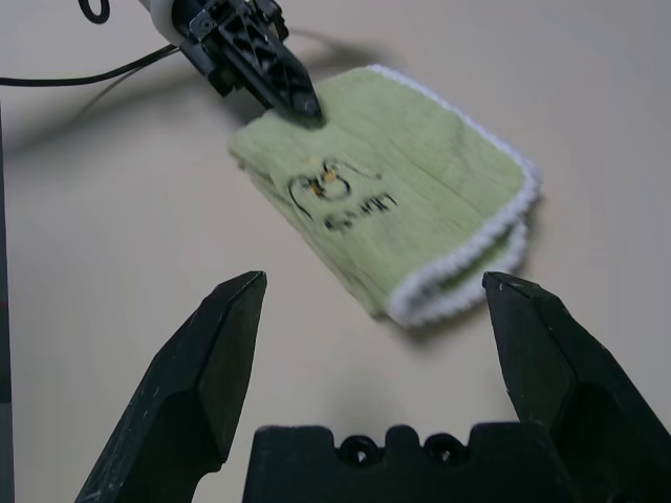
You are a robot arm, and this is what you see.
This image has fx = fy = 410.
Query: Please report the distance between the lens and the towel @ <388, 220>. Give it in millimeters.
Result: About 245 mm
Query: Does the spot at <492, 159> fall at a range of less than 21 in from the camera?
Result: Yes
